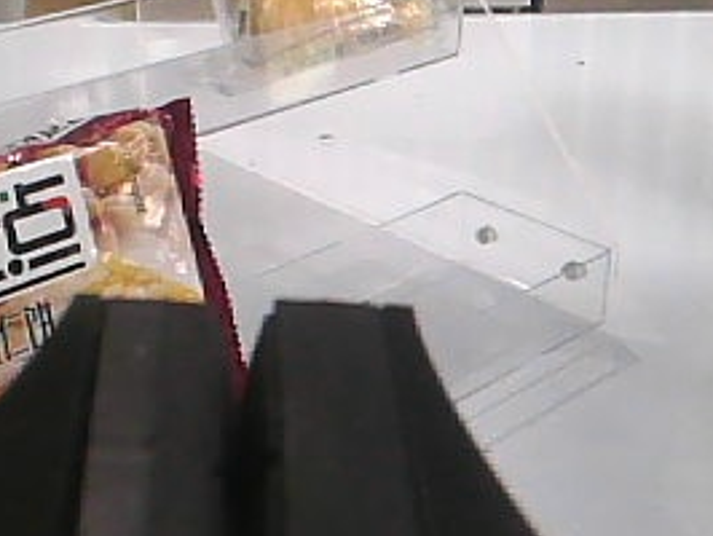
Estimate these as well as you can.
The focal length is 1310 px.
The camera is separated from the spot at (121, 272) by 38.9 cm.
The distance between the camera and the spot at (328, 419) comes out to 9.6 cm.
The spot at (593, 41) sits 87.5 cm from the camera.
